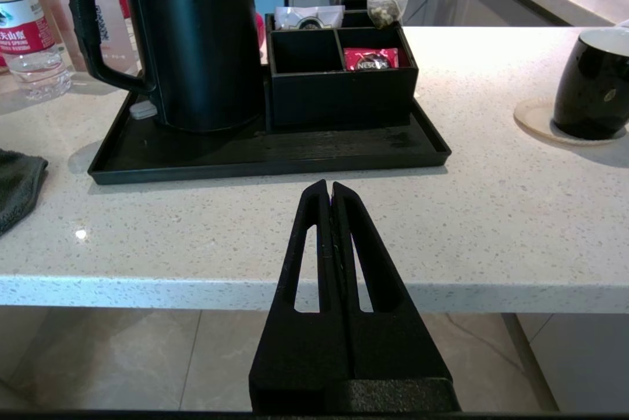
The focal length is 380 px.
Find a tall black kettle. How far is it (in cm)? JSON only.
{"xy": [197, 64], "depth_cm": 38.4}
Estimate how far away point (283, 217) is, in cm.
33.9
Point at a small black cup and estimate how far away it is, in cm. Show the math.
Location: (600, 82)
Edge pixels: (600, 138), (626, 27)
Span in the image = √((626 − 600)² + (138 − 27)²) = 114 px
True span ≈ 11.7 cm
Depth = focal length × true span / span in the image = 380 × 11.7 / 114 = 39.0 cm
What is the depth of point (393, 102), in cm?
43.7
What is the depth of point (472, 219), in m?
0.335
